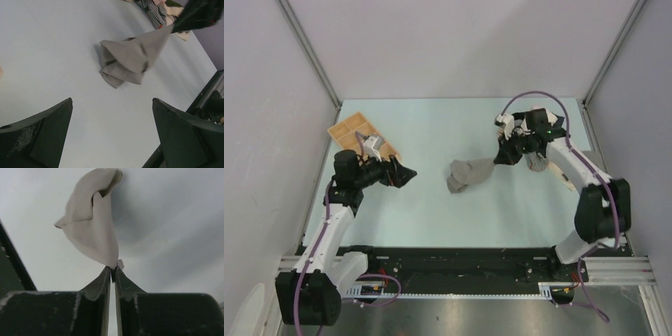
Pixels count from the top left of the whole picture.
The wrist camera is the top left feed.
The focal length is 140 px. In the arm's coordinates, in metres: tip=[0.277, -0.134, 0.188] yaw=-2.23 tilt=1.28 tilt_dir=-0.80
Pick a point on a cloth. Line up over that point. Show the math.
Cloth: at (126, 59)
Spot straight below the gripper: (76, 119)
Gap right in the image ≈ 0.092 m
Gap up in the image ≈ 0.139 m
Image right, in the arm's axes = (cos(yaw), sin(yaw)) = (cos(-2.23), sin(-2.23)) = (-0.612, -0.790)
Image up, in the arm's axes = (-sin(yaw), cos(yaw)) = (0.790, -0.612)
Move = gap right × image right + gap up × image up = 0.092 × (-0.612, -0.790) + 0.139 × (0.790, -0.612) = (0.054, -0.158) m
Goal = tip + move = (0.277, -0.134) + (0.054, -0.158) = (0.331, -0.292) m
Length of the move = √(0.054² + (-0.158)²) = 0.167 m
Lined up already (within 0.02 m)? 0.167 ≥ 0.02, so no
